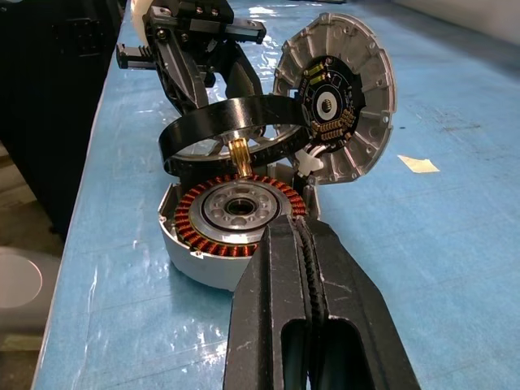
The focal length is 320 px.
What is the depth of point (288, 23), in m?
0.658
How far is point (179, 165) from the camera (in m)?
0.186
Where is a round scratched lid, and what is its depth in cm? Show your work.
Position in the image: (335, 67)
Opposite edges: (316, 19), (358, 175)
Apparent size = √((358 - 316)² + (175 - 19)²) = 162 px
True size ≈ 8.4 cm
Depth = focal length · true size / apparent size = 320 · 8.4 / 162 = 16.6 cm
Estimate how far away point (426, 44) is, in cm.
57.3
